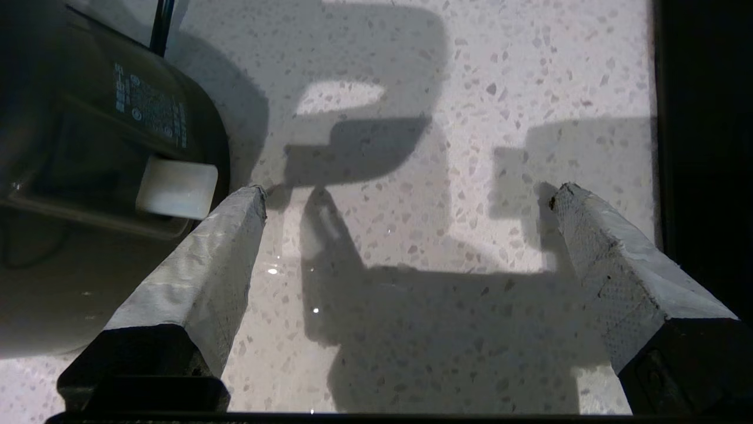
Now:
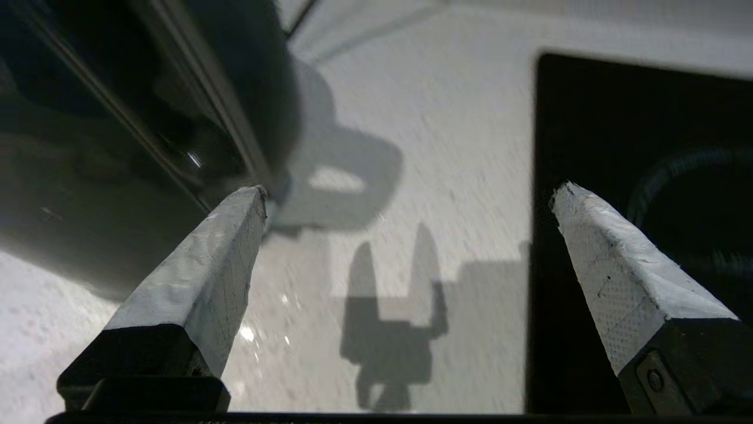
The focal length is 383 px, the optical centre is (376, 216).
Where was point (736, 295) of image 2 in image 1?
out of view
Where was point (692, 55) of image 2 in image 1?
out of view
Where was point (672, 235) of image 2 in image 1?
out of view
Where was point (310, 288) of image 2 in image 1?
[275, 285]
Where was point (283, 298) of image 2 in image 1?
hidden
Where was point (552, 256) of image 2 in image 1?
[711, 182]
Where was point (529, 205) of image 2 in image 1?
[651, 85]
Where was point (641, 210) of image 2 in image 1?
out of view
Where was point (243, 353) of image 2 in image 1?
hidden
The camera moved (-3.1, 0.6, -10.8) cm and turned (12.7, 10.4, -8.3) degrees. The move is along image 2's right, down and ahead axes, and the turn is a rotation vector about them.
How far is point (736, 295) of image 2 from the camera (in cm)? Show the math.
Same point in image 1: out of view, so can't triangulate
Depth ≈ 23.1 cm
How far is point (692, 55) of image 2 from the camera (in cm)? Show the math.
Same point in image 1: out of view, so can't triangulate
Depth ≈ 31.8 cm
